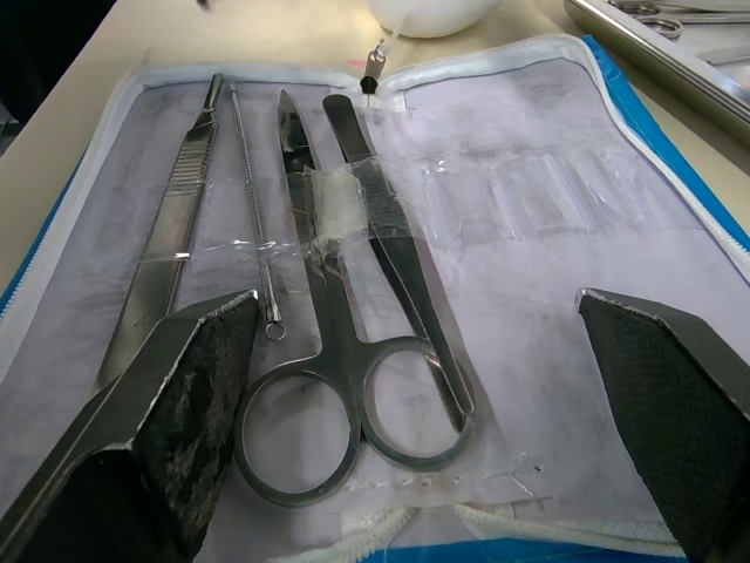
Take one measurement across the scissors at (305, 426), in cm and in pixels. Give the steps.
Physical size: about 4.0 cm
Endpoints: (248, 483), (397, 337)
Size in the image = sqrt((397 - 248)^2 + (483 - 337)^2) = 209 px
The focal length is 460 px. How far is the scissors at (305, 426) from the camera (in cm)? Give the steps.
Depth = focal length * physical size / size in the image = 460 * 4.0 / 209 = 8.8 cm
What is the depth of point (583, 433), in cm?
8.5
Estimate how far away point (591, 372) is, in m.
0.09
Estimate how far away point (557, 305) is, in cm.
10.3
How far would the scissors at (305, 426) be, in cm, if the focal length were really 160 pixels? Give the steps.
Depth = focal length * physical size / size in the image = 160 * 4.0 / 209 = 3.1 cm
